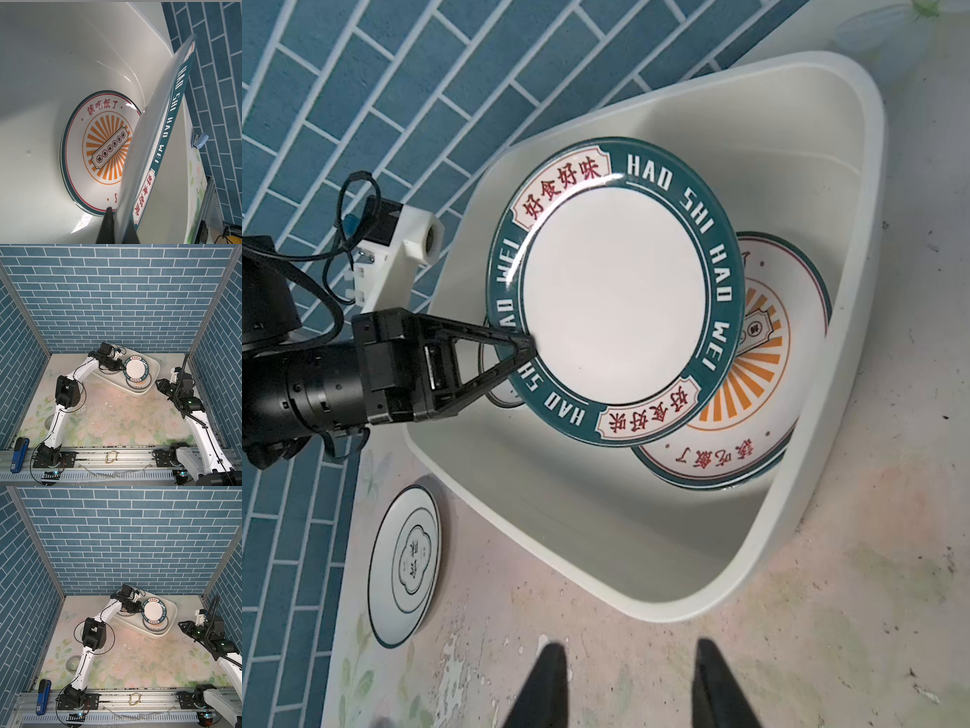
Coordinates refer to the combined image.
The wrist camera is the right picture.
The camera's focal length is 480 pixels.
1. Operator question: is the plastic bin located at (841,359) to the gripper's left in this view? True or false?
False
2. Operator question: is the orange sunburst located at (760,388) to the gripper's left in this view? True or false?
False
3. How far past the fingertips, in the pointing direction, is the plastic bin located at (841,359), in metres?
0.147 metres
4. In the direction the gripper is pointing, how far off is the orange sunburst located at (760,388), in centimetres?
23.4 centimetres
